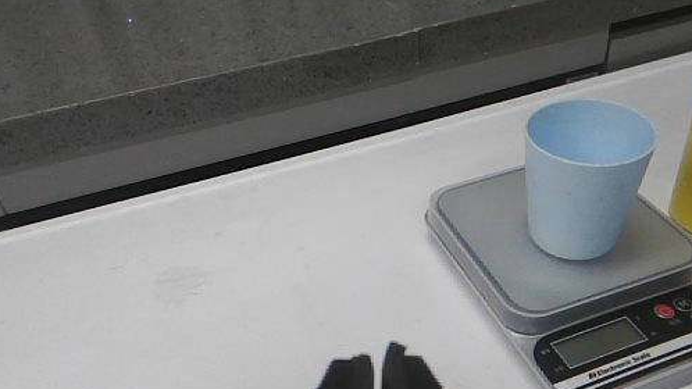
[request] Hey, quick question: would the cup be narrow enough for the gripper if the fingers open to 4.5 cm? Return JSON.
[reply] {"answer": false}
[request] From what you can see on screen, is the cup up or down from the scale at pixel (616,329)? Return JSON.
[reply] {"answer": "up"}
